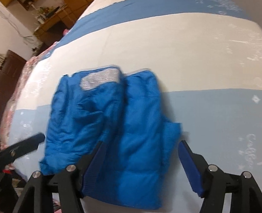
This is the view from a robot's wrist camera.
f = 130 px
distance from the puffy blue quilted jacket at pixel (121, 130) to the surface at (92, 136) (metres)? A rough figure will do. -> 0.06
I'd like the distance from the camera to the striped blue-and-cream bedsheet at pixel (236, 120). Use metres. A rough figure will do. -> 0.20
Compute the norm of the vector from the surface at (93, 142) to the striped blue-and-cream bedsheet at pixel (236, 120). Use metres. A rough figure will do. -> 0.29
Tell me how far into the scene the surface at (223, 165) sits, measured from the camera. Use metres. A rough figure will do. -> 0.18
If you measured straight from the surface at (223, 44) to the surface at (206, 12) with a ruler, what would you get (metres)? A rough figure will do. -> 0.20
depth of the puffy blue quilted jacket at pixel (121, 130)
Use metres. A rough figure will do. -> 0.24
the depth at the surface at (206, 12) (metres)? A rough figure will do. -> 0.34
